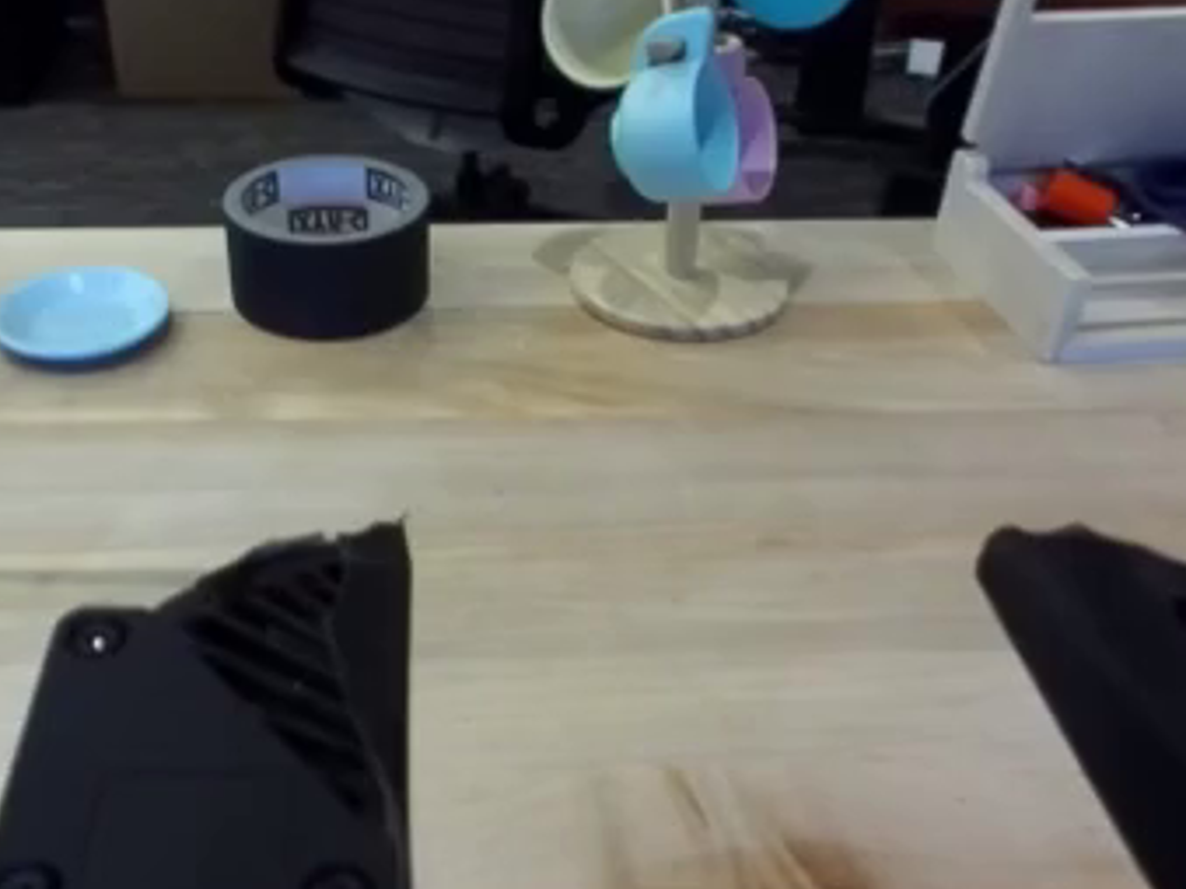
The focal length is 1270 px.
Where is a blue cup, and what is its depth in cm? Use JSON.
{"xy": [680, 99], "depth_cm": 49.8}
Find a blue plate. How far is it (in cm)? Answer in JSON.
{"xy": [82, 313], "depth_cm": 58.9}
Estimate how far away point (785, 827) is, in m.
0.36
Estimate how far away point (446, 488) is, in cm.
48.2
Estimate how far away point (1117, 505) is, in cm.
46.8
